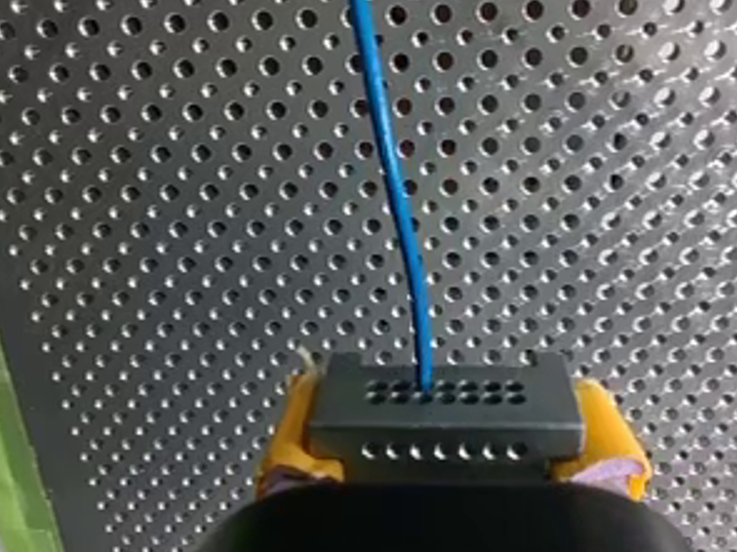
The estimated depth of the point at [108, 261] from the camera is 42 cm.
Straight-line distance, the point at [530, 303] to the point at [108, 261]: 23 cm.
Of the two, the point at [68, 518] and the point at [308, 323], the farther is the point at [68, 518].
From the lens, the point at [530, 303] is about 39 cm away.
